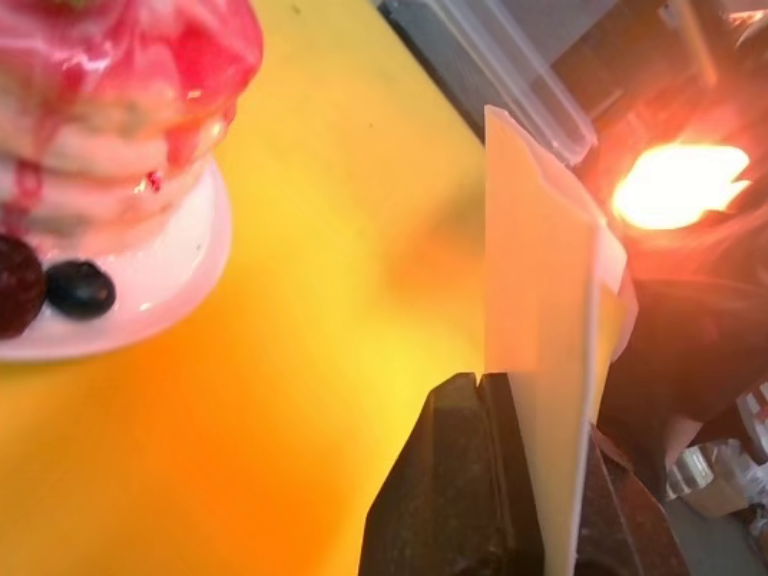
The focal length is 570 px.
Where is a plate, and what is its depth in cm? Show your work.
Pixel: (168, 272)
Endpoints: (96, 256), (157, 332)
Apparent size = √((157 − 96)² + (332 − 256)²) = 97 px
Physical size ≈ 2.1 cm
Depth = focal length × physical size / apparent size = 570 × 2.1 / 97 = 12.3 cm
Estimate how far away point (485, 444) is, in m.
0.069
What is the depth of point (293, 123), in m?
0.254
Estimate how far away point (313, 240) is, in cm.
22.2
